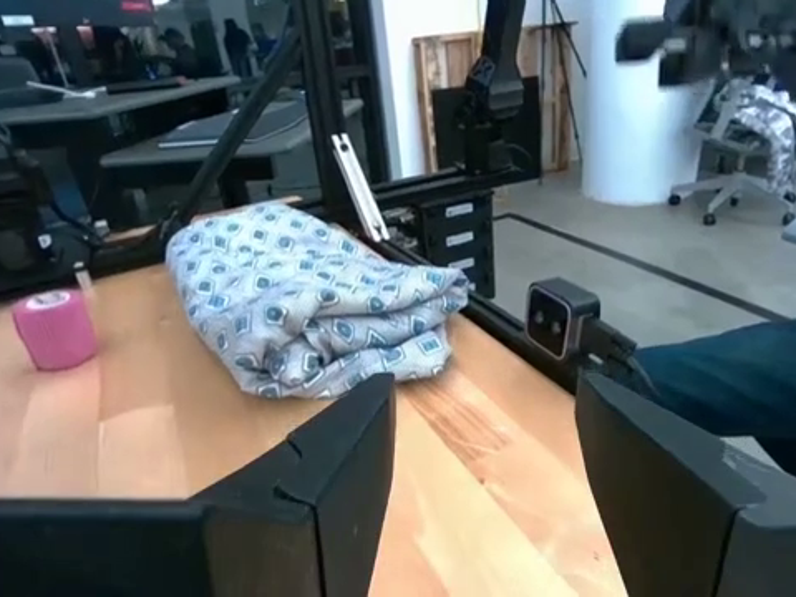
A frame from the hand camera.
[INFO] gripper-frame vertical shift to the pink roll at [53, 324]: 10.1 cm down
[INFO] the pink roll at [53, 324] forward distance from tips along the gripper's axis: 28.6 cm
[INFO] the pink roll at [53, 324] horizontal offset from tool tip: 30.6 cm to the left
